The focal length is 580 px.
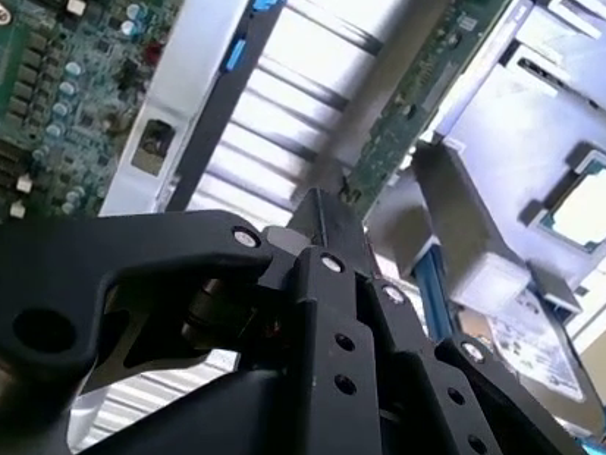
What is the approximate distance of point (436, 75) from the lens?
0.29m

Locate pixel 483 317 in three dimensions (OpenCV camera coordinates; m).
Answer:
(0.103, 0.052, 0.329)

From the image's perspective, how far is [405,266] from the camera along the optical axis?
374 millimetres

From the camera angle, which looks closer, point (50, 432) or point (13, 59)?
point (50, 432)

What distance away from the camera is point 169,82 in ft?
0.60

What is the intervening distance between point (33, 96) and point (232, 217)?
27.4cm

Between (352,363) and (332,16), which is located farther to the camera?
(332,16)

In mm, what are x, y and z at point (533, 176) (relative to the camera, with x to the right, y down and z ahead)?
(150, -33, 378)

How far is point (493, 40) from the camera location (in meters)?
0.27

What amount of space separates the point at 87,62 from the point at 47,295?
28.9 centimetres

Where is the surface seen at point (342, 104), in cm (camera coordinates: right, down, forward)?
(2.5, -7.6, 36.3)

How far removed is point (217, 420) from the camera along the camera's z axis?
2.93 inches

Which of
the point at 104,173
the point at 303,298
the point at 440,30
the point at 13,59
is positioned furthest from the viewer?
the point at 104,173

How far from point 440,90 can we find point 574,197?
145mm

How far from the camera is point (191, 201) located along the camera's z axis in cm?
39.8

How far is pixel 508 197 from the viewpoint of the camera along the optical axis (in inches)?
15.18

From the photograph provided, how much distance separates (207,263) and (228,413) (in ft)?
0.10

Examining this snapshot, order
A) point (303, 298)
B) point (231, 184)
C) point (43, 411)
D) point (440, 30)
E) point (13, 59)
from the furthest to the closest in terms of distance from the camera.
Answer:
point (231, 184) → point (13, 59) → point (440, 30) → point (303, 298) → point (43, 411)

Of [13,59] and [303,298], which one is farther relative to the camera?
[13,59]

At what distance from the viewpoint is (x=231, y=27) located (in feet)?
0.57

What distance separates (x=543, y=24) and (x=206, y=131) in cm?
20.4

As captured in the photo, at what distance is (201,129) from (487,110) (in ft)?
0.57

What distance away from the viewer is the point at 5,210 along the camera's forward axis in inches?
14.71
